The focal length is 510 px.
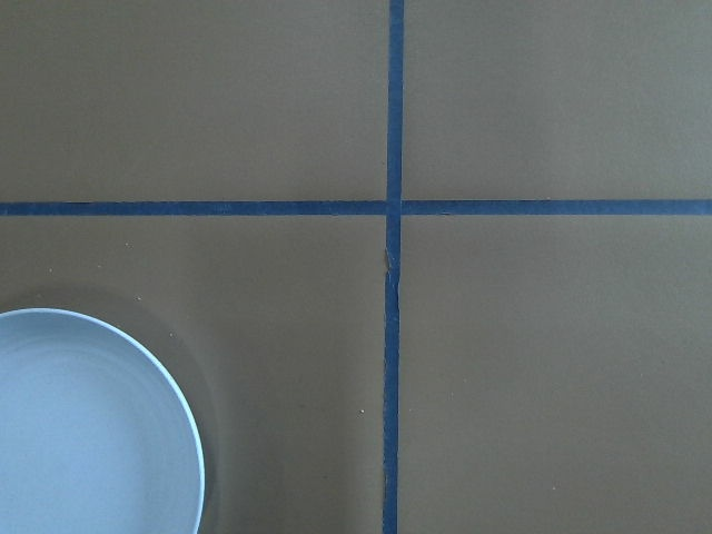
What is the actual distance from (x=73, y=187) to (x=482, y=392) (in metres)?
0.329

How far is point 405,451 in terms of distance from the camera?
0.355 meters

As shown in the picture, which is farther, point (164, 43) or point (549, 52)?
point (164, 43)

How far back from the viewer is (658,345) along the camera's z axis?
0.343 metres

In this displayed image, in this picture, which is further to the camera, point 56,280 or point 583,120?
point 56,280

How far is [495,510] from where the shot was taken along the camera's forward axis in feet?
1.144

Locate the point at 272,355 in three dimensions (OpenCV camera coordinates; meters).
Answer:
(-0.060, 0.064, 0.364)

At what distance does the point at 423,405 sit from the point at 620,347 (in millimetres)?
138

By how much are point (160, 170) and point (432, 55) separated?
211 millimetres

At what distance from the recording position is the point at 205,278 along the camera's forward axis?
0.370 metres

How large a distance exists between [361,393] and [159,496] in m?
0.158

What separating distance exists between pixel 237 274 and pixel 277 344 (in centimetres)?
5.8

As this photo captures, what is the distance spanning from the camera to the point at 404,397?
0.356 m

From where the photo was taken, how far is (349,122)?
36.4cm

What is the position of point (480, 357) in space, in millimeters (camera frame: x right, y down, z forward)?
(84, 63, 352)

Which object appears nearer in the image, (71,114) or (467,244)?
(467,244)

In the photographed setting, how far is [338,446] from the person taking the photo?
14.13 inches

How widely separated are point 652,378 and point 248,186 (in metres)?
0.306

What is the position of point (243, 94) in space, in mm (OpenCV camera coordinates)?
(-82, -123, 370)

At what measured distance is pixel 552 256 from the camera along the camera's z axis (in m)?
0.350

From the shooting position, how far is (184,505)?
34.8 cm
